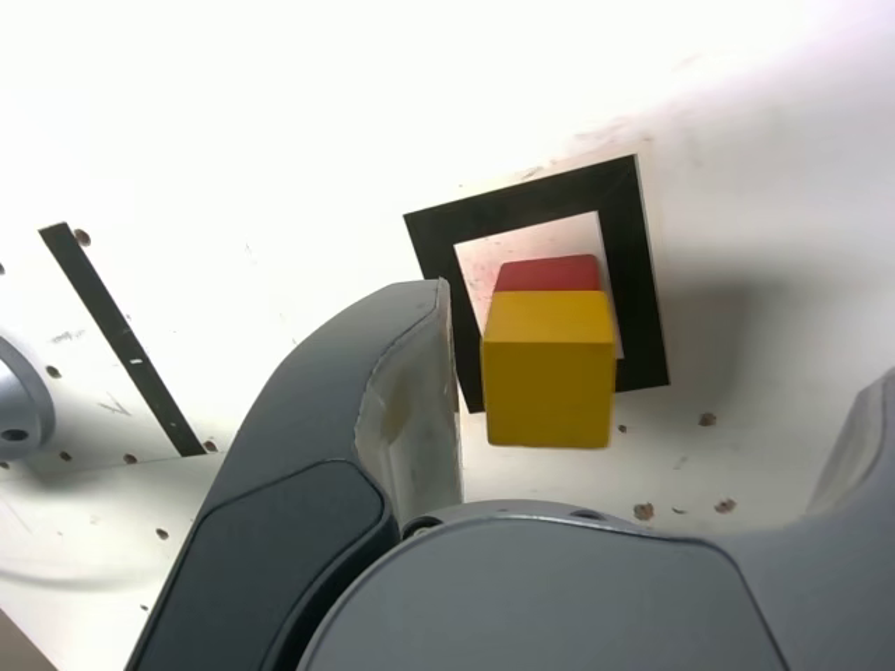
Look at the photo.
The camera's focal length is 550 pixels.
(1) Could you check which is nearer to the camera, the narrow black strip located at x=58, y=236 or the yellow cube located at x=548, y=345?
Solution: yellow cube
